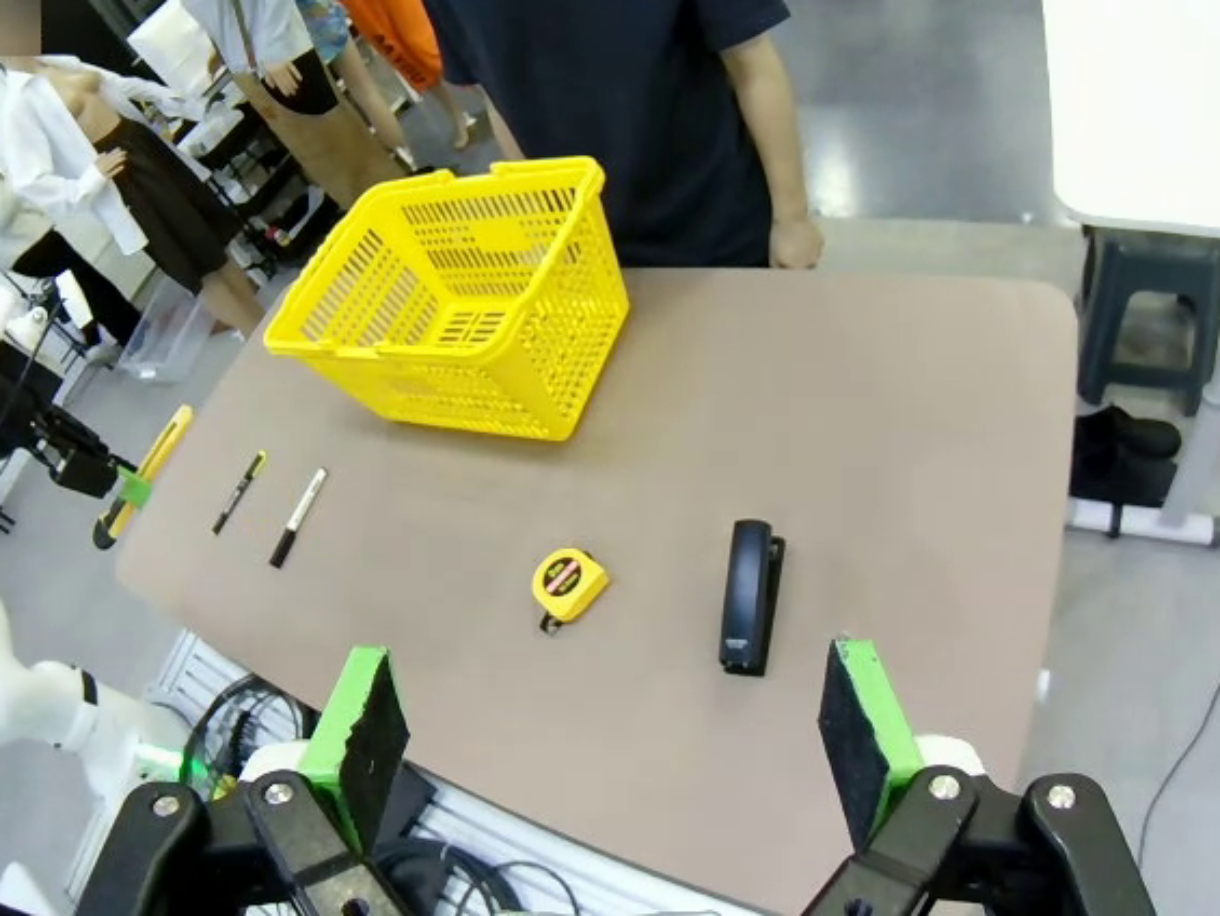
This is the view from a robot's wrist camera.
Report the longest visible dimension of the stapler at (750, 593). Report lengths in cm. 12.0 centimetres
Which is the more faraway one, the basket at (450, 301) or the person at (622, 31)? The basket
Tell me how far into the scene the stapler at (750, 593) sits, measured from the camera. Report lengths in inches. 22.7 inches
